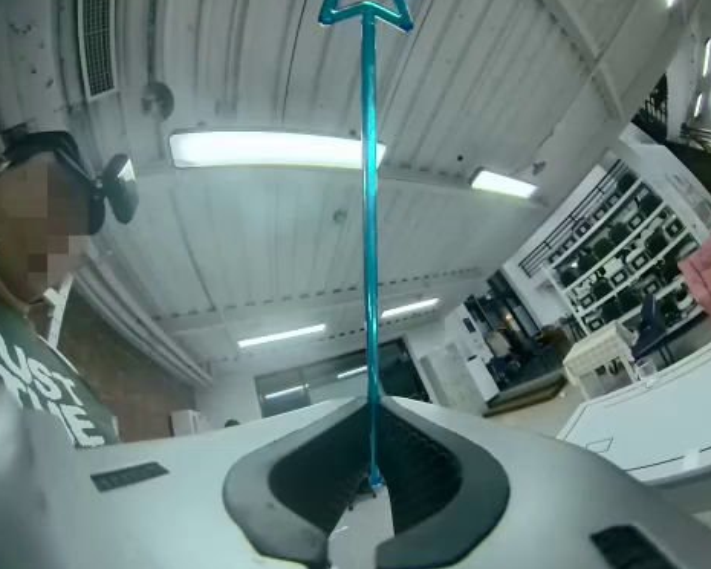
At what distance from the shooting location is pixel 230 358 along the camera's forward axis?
4.054 m

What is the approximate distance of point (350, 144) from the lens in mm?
1251

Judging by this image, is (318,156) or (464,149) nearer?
(318,156)

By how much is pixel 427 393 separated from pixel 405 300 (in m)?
2.429

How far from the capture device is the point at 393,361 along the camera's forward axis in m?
5.326

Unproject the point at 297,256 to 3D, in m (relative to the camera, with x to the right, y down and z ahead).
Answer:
(-0.632, -0.304, 2.480)

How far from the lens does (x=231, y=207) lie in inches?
68.23

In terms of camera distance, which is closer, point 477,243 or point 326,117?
point 326,117

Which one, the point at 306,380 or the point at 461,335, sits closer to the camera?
the point at 306,380

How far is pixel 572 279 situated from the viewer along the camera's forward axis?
255.2cm

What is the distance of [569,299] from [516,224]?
158.0cm

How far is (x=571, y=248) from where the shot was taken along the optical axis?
2.483 meters

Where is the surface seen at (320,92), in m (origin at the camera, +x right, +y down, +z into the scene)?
(-0.254, -1.227, 1.233)

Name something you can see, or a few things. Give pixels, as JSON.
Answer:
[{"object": "star stick", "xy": [369, 195]}]

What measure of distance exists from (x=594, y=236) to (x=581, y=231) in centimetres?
32.5

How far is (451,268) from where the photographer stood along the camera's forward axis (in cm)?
407.7

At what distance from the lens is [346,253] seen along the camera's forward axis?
270.9cm

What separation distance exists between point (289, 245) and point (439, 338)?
15.583 feet
